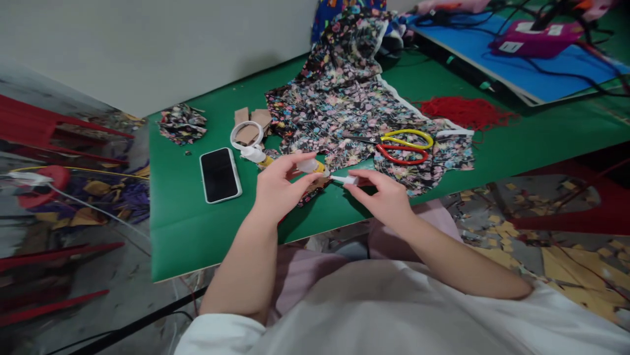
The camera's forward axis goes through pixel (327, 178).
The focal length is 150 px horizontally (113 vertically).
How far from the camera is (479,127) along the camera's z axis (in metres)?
0.277

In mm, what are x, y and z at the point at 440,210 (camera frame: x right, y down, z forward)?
(274, 102, 373)

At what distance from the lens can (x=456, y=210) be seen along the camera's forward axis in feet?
2.870

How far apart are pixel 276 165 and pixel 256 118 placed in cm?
26.0

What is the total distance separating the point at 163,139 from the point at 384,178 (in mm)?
563

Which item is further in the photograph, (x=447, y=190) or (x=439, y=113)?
(x=439, y=113)

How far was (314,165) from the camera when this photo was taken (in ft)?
0.689

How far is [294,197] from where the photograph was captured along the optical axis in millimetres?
202

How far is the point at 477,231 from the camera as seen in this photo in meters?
0.831

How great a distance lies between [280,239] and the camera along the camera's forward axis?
0.272m

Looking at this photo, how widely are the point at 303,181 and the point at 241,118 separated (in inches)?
11.96

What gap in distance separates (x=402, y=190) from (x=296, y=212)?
0.183 meters

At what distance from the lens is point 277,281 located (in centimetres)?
28.5

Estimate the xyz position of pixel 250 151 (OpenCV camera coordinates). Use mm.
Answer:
(-130, -59, 259)

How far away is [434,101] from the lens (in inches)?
11.98

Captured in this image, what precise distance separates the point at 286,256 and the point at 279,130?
36.4 cm

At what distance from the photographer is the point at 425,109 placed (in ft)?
1.000

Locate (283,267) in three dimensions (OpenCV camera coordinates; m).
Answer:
(-0.088, 0.236, 0.308)

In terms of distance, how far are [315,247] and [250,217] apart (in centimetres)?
87.1
